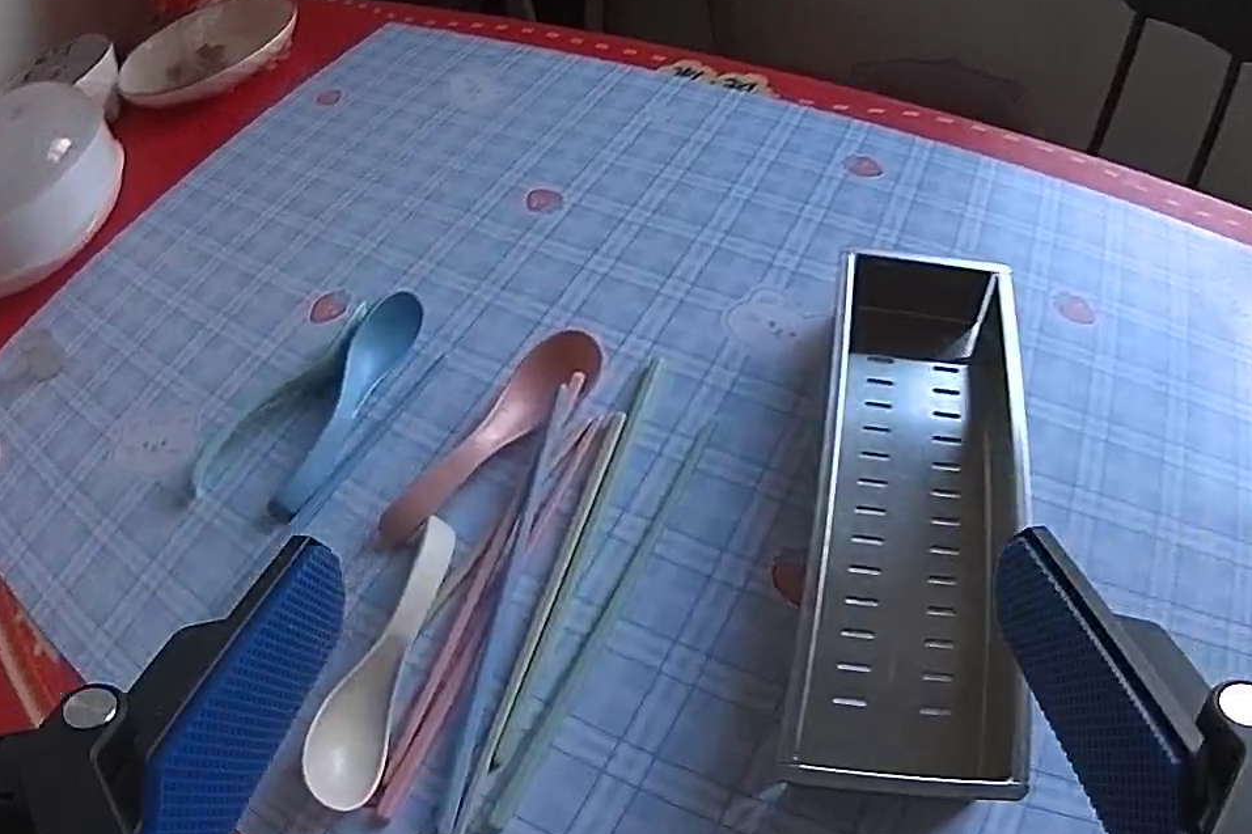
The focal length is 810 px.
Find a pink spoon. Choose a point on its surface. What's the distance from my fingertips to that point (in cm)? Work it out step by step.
Where the fingertips would meet: at (668, 529), depth: about 12.9 cm
Pink spoon: at (519, 414), depth: about 40.1 cm
Ahead = object depth - fingertip depth = 40.1 - 12.9 = 27.2 cm
Right of the fingertips: about -7.3 cm
Down from the fingertips: about 1.8 cm
Straight-line distance = sqrt(ahead^2 + right^2 + down^2) = sqrt(27.2^2 + (-7.3)^2 + 1.8^2) = 28.2 cm
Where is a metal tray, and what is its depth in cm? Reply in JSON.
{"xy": [904, 697], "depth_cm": 30.2}
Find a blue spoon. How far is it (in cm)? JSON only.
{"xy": [388, 330], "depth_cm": 43.7}
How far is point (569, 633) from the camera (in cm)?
33.1
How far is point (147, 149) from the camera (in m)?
0.623
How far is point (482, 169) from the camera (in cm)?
56.8
